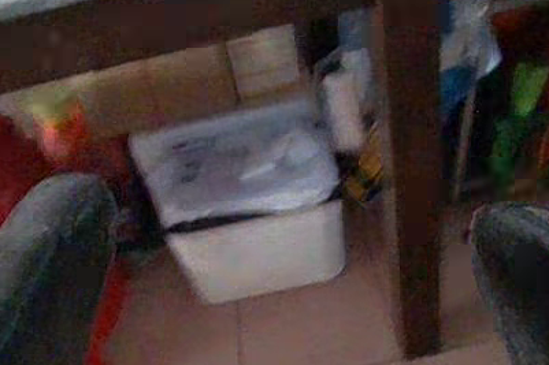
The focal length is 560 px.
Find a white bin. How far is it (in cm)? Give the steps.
Location: (289, 248)
Edges: (223, 117), (264, 293)
Size in pixels = sqrt((264 - 223)^2 + (293 - 117)^2) = 181 px
True size: about 34.7 cm
Depth = focal length * true size / size in pixels = 560 * 34.7 / 181 = 107.4 cm
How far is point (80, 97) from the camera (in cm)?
106.9
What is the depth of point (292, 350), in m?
0.974
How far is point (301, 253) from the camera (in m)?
1.016
